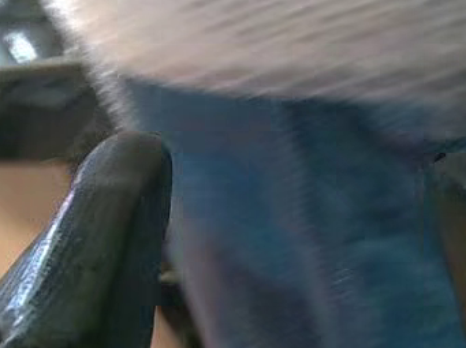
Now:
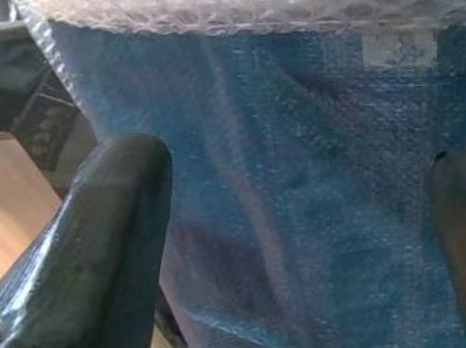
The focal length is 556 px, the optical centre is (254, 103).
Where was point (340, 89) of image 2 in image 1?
[406, 154]
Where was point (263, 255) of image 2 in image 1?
[311, 305]
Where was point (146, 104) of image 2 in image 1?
[206, 153]
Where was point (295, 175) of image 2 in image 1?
[352, 232]
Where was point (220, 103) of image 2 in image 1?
[282, 159]
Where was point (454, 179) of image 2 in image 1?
on the gripper
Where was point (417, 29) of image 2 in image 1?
out of view
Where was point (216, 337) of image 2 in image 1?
out of view
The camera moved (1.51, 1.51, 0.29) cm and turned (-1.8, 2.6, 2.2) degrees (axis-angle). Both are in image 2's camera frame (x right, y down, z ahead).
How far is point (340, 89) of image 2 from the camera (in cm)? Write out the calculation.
In image 1: (406, 154)
Lens distortion: small
Corrected for the turn = (406, 154) rotated by (1.8, -2.6, -2.2) degrees = (380, 131)
Parallax in y = 131 - 89 = 42 px
Pixels from centre = 131 - 103 = 28 px
Depth = (focal length × move down - pixels from centre × move ahead) / parallax = (556 × 1.51 - 28 × 0.29) / 42 = (839.56 - 8.12) / 42 = 831.44 / 42 = 19.8 cm
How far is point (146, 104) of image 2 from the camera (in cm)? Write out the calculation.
In image 1: (206, 153)
Lens distortion: small
Corrected for the turn = (206, 153) rotated by (1.8, -2.6, -2.2) degrees = (182, 138)
Parallax in x = 182 - 146 = 36 px
Pixels from centre = 182 - 254 = -72 px
Depth = (focal length × move right - pixels from centre × move ahead) / parallax = (556 × 1.51 - (-72) × 0.29) / 36 = (839.56 - (-20.88)) / 36 = 860.44 / 36 = 23.9 cm
